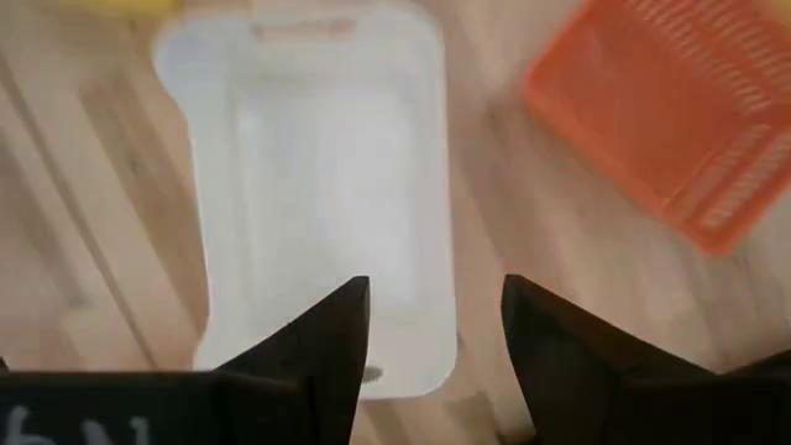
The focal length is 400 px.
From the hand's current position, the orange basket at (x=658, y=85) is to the right.
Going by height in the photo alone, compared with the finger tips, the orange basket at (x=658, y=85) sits higher.
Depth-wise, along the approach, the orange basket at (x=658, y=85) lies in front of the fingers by 18.6 centimetres.
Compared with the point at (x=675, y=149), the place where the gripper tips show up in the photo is lower.
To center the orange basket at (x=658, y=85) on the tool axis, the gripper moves 16.2 centimetres to the right and 4.9 centimetres up.
